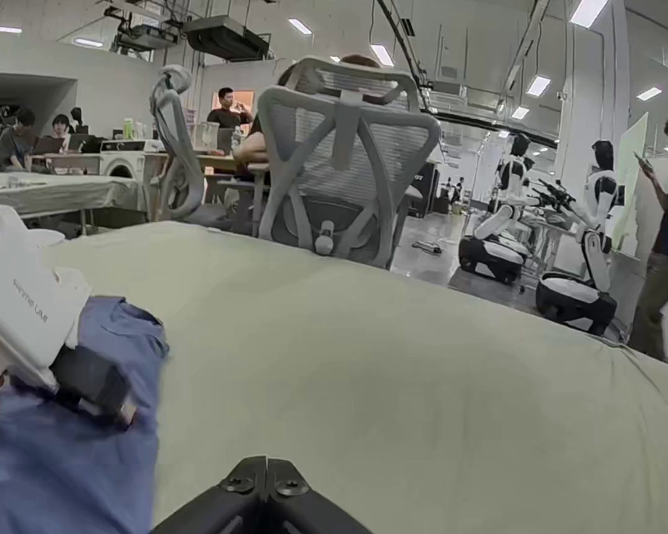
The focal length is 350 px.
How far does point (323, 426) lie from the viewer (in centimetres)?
33.8

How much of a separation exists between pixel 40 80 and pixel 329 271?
6913 millimetres

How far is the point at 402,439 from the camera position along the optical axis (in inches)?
13.38

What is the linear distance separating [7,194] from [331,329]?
1617 mm

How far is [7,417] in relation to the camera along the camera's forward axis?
19.7 centimetres

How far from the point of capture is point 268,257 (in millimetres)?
918

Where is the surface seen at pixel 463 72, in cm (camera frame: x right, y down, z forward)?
(291.5, -418.2, 665.9)

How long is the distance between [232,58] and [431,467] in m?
7.912

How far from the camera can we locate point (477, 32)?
5998 mm

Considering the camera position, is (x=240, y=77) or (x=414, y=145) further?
(x=240, y=77)

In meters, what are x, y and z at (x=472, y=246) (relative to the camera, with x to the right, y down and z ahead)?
(1.436, -0.236, 3.498)

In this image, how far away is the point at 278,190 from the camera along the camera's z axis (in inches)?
42.98

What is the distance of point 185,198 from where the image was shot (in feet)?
4.840

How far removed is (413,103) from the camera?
898mm

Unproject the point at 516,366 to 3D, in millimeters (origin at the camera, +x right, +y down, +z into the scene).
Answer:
(333, 166, 567)

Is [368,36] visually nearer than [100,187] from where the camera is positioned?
No

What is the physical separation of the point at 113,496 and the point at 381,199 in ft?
3.296

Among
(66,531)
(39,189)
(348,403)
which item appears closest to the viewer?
(66,531)

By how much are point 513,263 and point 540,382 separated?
10.497ft

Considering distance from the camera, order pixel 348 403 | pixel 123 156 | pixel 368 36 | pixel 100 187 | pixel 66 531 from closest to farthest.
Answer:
pixel 66 531
pixel 348 403
pixel 100 187
pixel 123 156
pixel 368 36

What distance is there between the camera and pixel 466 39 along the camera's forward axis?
6.173m

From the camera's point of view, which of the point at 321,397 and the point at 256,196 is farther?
the point at 256,196

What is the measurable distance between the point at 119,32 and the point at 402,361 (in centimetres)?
786.3
